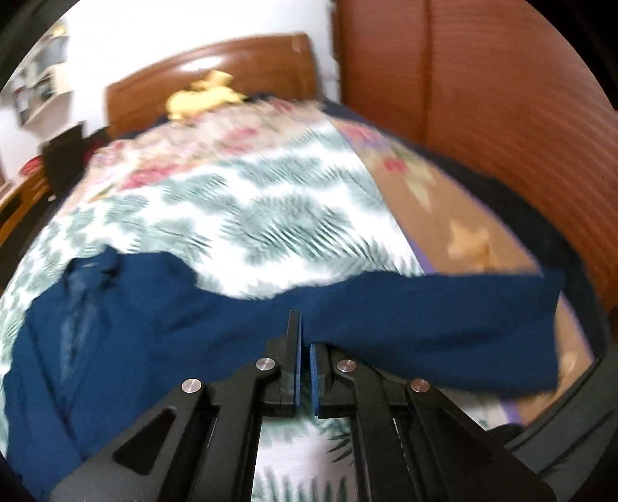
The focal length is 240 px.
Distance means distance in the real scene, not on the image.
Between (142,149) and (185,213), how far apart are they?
0.919 metres

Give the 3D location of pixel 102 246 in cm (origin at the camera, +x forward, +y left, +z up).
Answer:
(37.1, 42.2, 2.2)

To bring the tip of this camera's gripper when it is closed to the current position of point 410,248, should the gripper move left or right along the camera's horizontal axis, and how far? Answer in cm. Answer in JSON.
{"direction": "right", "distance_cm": 13.3}

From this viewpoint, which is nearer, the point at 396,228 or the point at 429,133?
the point at 396,228

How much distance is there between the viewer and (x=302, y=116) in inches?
34.26

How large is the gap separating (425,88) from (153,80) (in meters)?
1.560

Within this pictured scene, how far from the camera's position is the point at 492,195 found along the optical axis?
0.931ft

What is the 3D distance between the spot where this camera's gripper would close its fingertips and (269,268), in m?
0.164

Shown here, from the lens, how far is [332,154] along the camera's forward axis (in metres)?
0.452

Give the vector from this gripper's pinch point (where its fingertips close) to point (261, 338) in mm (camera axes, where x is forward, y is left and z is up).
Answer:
(36, 31, -23)

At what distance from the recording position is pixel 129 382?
0.591 feet

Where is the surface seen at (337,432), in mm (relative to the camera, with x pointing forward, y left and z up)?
(154, -29, -143)

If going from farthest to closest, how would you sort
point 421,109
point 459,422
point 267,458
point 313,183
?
point 421,109
point 313,183
point 267,458
point 459,422

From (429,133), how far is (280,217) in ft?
1.747

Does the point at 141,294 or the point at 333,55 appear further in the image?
the point at 333,55

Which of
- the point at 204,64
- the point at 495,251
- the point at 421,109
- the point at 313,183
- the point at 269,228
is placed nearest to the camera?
the point at 495,251

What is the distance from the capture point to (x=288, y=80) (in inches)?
46.99

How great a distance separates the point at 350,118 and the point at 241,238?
72.4cm

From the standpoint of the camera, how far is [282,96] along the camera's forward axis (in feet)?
4.069

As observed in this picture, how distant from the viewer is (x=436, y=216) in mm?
288

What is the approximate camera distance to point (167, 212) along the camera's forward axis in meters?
0.427

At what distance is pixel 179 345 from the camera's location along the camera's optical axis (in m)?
0.199

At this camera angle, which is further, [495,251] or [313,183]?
[313,183]

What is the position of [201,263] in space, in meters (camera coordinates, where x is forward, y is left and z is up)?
(0.308, 0.139, -0.010)

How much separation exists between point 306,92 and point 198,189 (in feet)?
4.043

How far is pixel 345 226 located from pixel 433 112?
50.3 cm

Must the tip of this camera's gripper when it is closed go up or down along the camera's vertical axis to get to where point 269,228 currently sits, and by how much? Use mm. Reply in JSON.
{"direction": "up", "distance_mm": 77}
